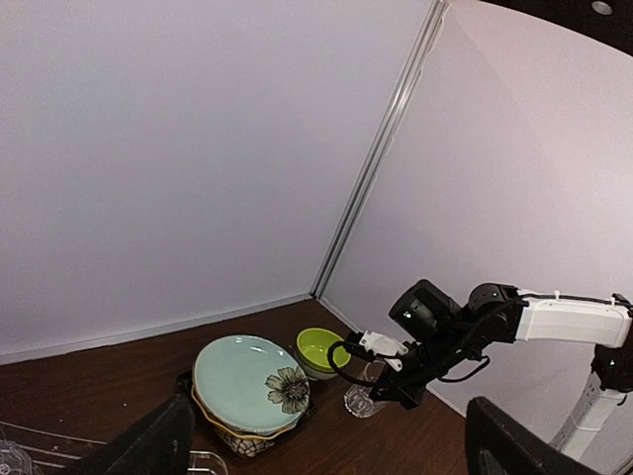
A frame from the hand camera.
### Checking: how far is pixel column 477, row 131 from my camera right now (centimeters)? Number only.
70.8

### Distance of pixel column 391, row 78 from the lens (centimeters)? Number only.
77.1

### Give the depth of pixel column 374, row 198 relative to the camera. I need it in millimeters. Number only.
897

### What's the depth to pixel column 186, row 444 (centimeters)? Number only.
8.6

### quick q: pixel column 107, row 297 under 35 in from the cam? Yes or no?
yes

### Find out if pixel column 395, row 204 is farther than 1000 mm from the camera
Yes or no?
no

